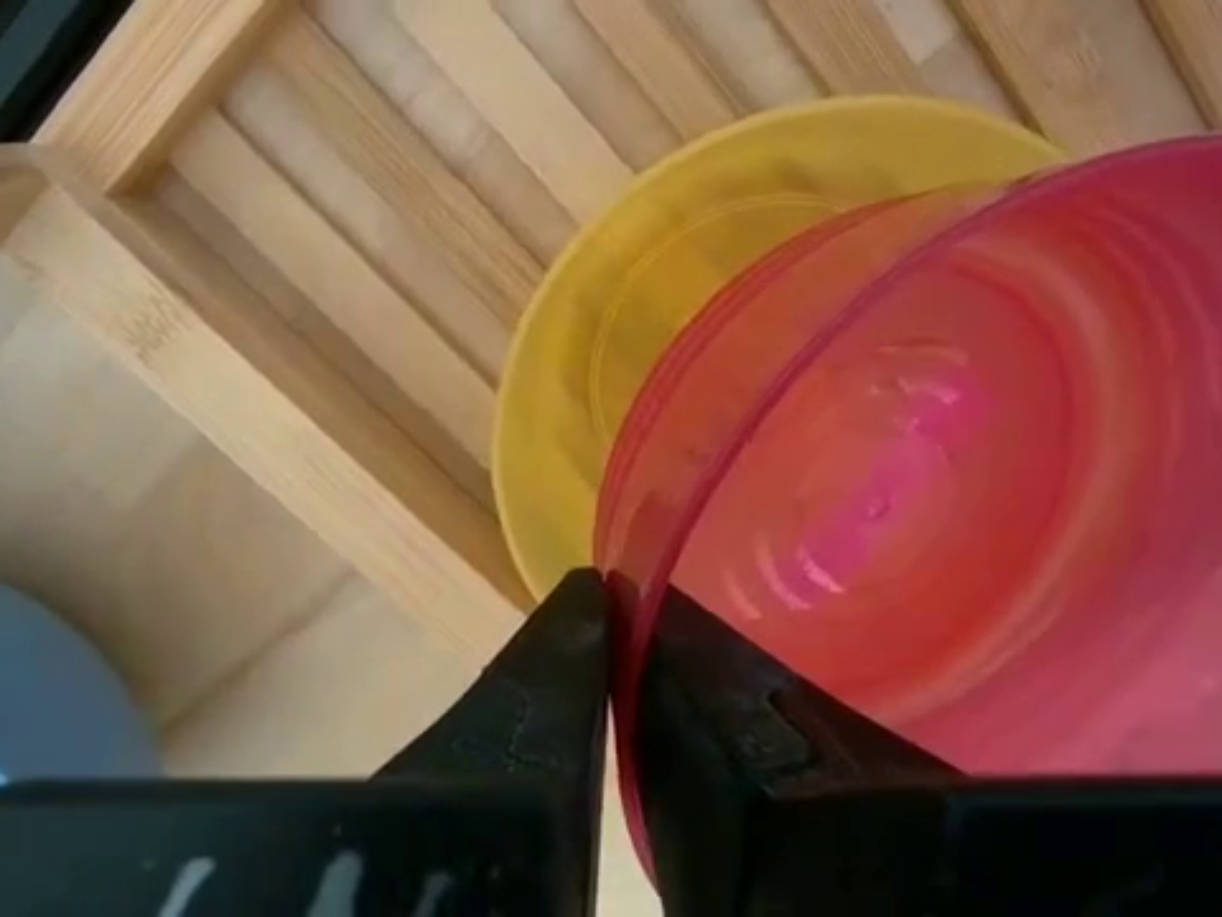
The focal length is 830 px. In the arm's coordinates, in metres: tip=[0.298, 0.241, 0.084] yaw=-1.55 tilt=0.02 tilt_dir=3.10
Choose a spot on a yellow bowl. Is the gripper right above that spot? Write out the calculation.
Yellow bowl: pixel (596, 332)
Where the gripper would land: (601, 440)
Offset right in the image ≈ -0.002 m
Offset up in the image ≈ 0.023 m
Image right, in the arm's axes = (cos(yaw), sin(yaw)) = (cos(-1.55), sin(-1.55)) = (0.021, -1.000)
Image up, in the arm's axes = (-sin(yaw), cos(yaw)) = (1.000, 0.021)
Move = offset right × image right + offset up × image up = -0.002 × (0.021, -1.000) + 0.023 × (1.000, 0.021) = (0.023, 0.002) m
Target = tip + move = (0.298, 0.241) + (0.023, 0.002) = (0.321, 0.243) m
Distance to move = √(0.023² + 0.002²) = 0.023 m
Lined up (within 0.02 m)? 0.023 ≥ 0.02, so no
